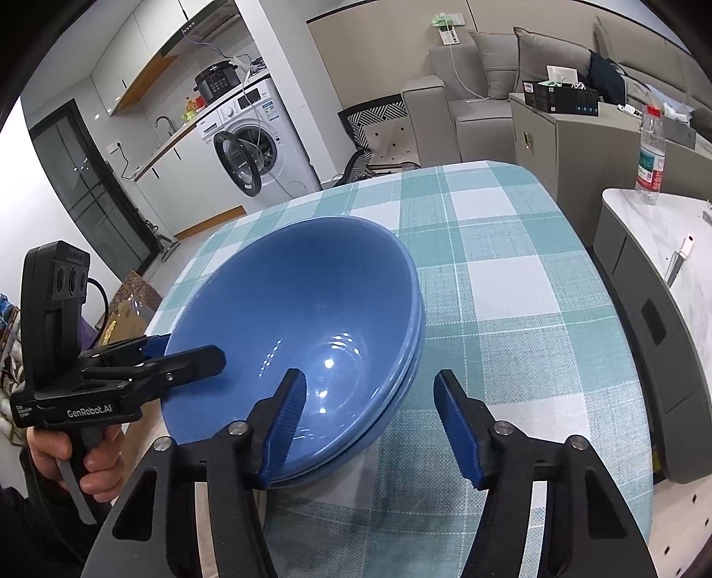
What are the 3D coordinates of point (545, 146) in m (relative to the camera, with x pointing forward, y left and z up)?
(0.499, -0.452, 0.415)

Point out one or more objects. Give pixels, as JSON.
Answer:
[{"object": "marble side table", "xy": [659, 231]}, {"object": "water bottle", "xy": [650, 156]}]

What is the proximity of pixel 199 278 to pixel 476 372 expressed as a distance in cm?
49.2

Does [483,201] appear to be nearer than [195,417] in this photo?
No

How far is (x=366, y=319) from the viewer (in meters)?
0.178

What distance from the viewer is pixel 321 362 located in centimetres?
19.4

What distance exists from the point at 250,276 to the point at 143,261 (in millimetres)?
2757

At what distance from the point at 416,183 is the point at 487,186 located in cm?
11.4

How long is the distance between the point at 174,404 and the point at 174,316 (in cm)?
35.0

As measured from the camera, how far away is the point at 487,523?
0.137 ft

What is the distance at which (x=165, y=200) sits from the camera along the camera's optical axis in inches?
73.21

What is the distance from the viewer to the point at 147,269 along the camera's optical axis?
198.5 centimetres

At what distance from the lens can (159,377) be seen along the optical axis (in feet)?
0.378

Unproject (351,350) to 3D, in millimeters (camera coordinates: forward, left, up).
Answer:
(188, 12, -29)

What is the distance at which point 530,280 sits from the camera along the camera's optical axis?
0.221 meters

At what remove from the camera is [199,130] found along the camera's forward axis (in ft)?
4.018

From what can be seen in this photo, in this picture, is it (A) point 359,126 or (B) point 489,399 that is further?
(A) point 359,126

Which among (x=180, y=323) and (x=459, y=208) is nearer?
(x=180, y=323)
